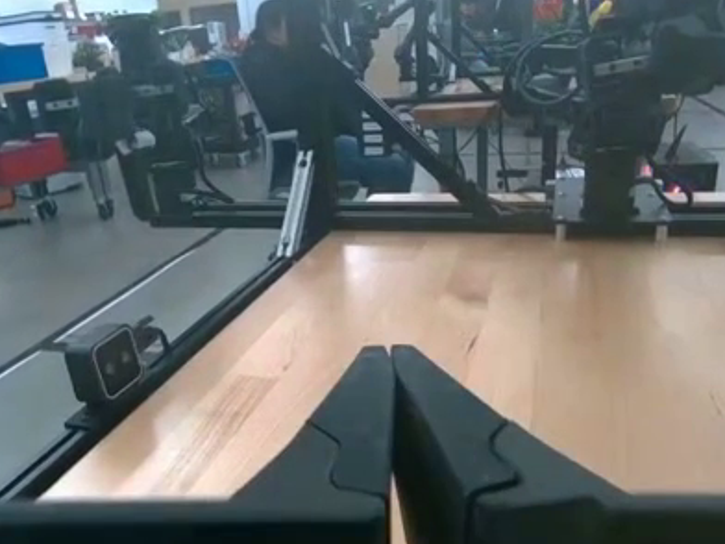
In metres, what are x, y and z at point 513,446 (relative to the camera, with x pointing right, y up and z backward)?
(0.017, -0.020, -0.068)

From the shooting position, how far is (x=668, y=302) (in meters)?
0.536

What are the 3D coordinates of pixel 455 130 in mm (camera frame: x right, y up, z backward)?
(306, 467, -1994)

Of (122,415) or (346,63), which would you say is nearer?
(122,415)

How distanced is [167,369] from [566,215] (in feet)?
1.580

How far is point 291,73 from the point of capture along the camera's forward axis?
0.746 meters

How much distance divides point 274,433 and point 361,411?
343mm

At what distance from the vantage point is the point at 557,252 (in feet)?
2.182

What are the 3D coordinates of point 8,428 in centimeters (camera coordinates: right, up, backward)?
(-112.7, -49.7, -185.0)

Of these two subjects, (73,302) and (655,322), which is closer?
(655,322)

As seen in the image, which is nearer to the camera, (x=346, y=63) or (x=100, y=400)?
(x=100, y=400)

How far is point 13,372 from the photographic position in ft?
7.156

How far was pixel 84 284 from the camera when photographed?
299.8 centimetres

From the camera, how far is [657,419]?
15.21 inches

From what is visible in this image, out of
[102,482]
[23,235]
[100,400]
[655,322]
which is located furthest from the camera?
[23,235]

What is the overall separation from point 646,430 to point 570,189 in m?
0.431

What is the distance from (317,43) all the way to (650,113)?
387mm

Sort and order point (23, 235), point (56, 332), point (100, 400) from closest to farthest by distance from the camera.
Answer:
1. point (100, 400)
2. point (56, 332)
3. point (23, 235)

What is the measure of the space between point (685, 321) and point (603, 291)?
0.079 meters

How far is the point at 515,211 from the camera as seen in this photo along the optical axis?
73.8cm

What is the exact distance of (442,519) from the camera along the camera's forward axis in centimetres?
7.3

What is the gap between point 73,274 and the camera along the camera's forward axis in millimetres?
3131

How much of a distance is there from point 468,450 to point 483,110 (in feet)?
6.401
